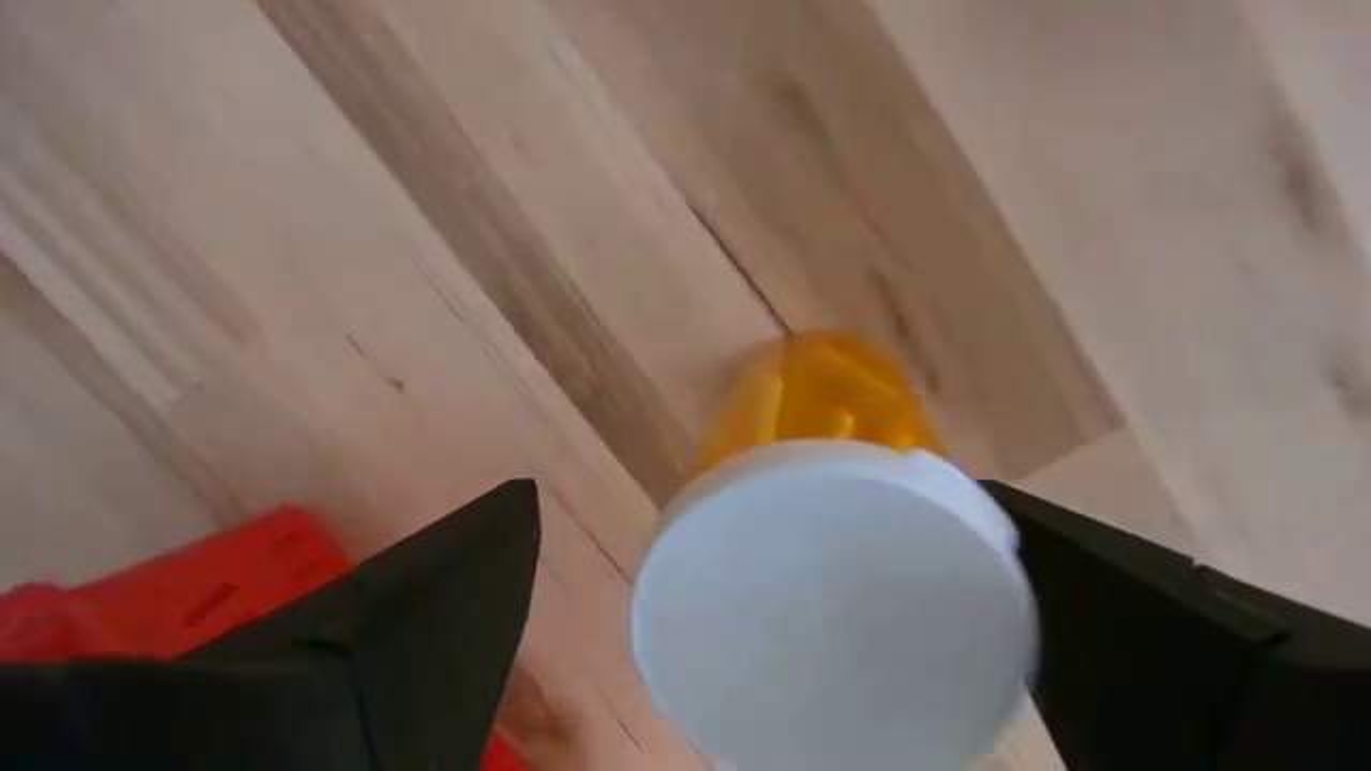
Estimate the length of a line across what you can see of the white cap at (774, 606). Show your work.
True size ≈ 4.4 cm
Opposite edges: (633, 606), (1031, 606)
Size in pixels = 1031 - 633 = 398 px
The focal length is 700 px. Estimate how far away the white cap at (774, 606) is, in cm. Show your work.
Distance = focal length · true size / size in pixels = 700 · 4.4 / 398 = 7.7 cm
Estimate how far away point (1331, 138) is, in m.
0.110
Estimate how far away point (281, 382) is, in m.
0.155
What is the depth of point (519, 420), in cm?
15.0
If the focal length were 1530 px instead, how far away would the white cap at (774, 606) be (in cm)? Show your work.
Distance = focal length · true size / size in pixels = 1530 · 4.4 / 398 = 16.9 cm
